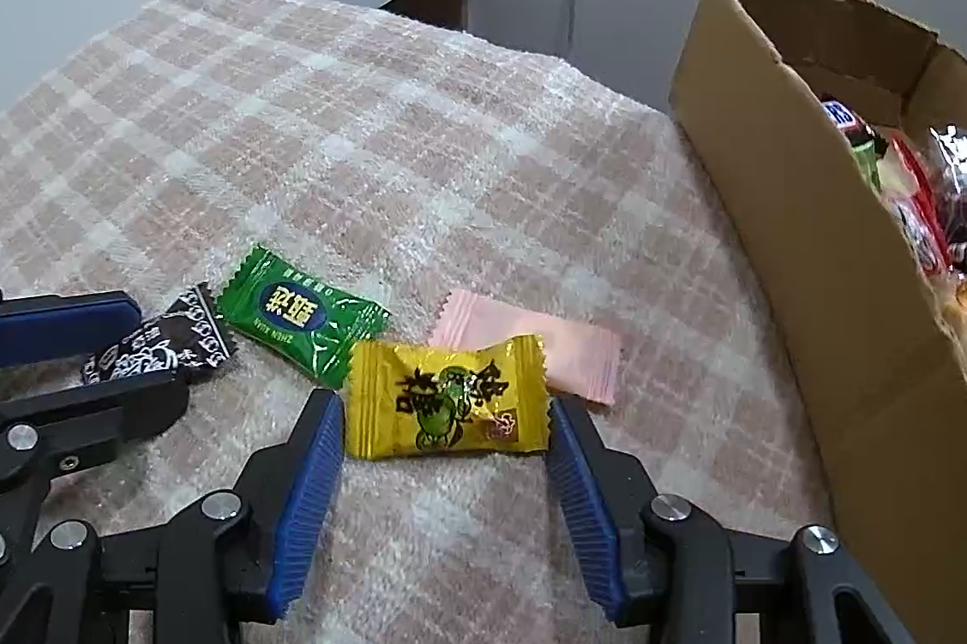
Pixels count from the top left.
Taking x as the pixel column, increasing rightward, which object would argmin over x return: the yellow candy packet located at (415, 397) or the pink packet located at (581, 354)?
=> the yellow candy packet
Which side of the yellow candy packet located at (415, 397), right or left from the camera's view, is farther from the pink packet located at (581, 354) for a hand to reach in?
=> left
